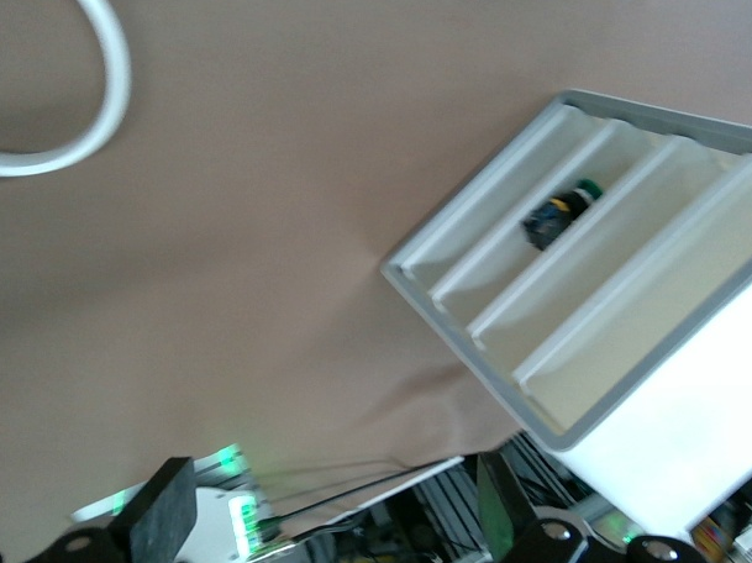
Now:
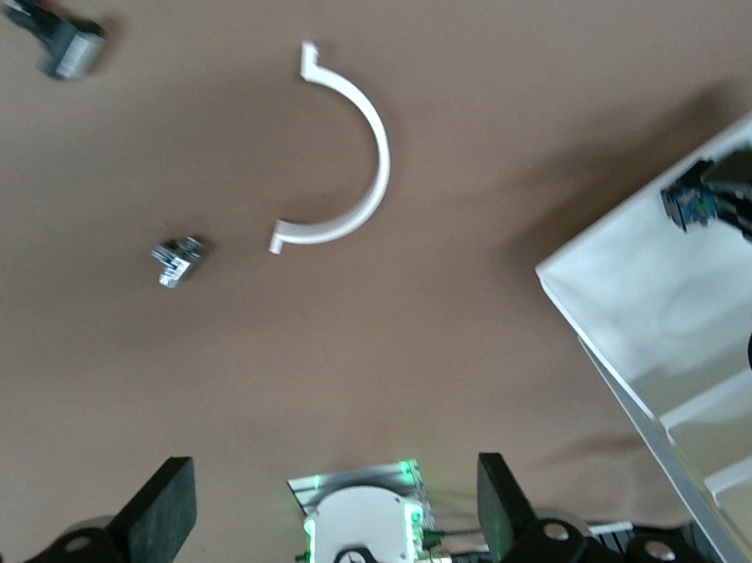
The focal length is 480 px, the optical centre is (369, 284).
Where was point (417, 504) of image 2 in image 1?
[247, 494]
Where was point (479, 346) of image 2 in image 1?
[283, 296]
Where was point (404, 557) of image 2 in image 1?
[235, 557]
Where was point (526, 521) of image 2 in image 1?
on the gripper
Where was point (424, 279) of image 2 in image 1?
[202, 221]
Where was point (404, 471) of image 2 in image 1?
[224, 460]
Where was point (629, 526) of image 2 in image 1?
[459, 460]
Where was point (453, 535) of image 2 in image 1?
[292, 516]
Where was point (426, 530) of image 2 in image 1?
[262, 520]
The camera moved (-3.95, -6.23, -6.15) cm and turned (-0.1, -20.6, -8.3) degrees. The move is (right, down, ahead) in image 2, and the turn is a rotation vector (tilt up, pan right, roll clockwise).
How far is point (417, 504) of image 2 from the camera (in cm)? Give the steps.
In image 1: (247, 494)
Lens distortion: small
With the camera's turn undone = (247, 494) rotated by (0.1, 20.6, 8.3) degrees = (394, 479)
Disparity in y = 479 − 504 = -25 px
Pixels from centre = 479 − 284 = 195 px
Depth = (focal length × move down − pixels from centre × move ahead) ÷ disparity = (480 × (-6.23) − 195 × (-6.15)) ÷ (-25) = (-2990.4 − (-1199.25)) ÷ (-25) = -1791.15 ÷ (-25) = 71.6 cm
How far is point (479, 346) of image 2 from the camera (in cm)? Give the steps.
In image 1: (283, 296)
Lens distortion: small
With the camera's turn undone = (283, 296) rotated by (0.1, 20.6, 8.3) degrees = (456, 295)
Disparity in y = 295 − 346 = -51 px
Pixels from centre = 295 − 284 = 11 px
Depth = (focal length × move down − pixels from centre × move ahead) ÷ disparity = (480 × (-6.23) − 11 × (-6.15)) ÷ (-51) = (-2990.4 − (-67.65)) ÷ (-51) = -2922.75 ÷ (-51) = 57.3 cm
